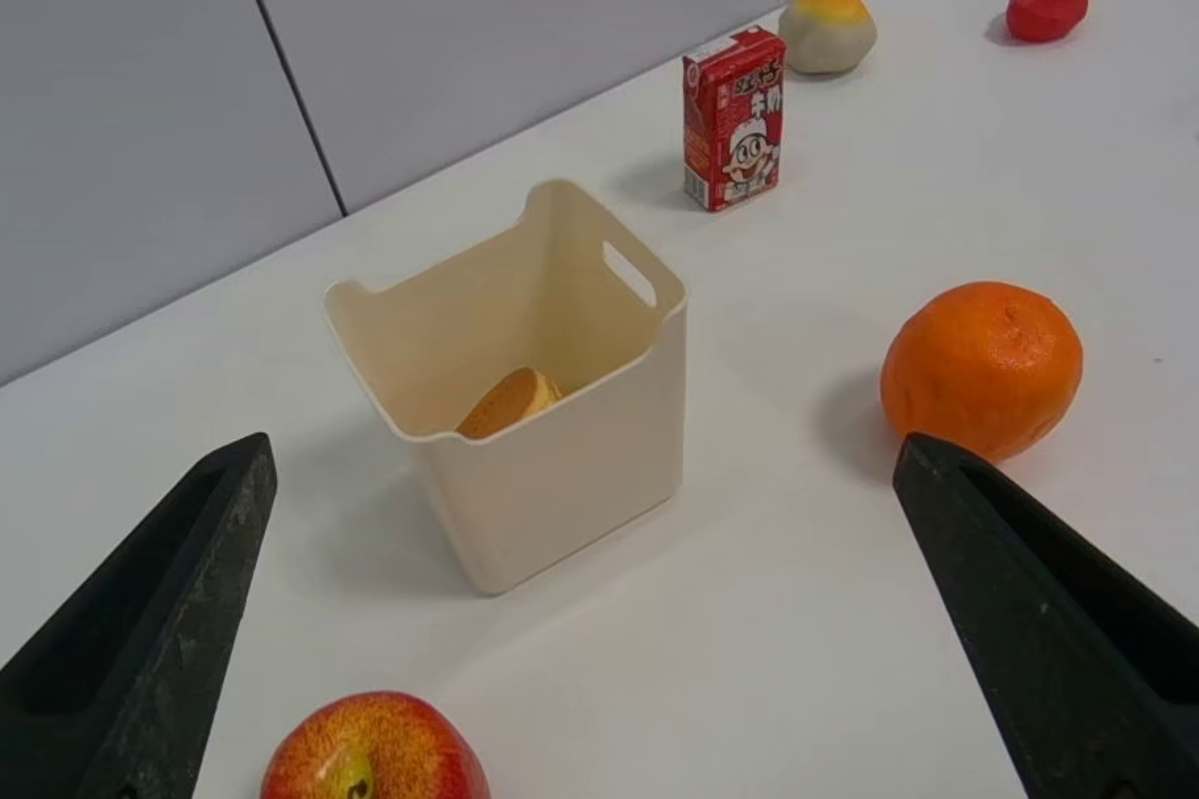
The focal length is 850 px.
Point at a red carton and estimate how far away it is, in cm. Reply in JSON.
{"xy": [734, 67], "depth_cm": 44.3}
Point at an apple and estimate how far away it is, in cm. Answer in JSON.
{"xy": [376, 793], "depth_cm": 27.0}
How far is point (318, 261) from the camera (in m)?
0.547
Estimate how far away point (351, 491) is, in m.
0.430
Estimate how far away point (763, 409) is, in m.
0.415
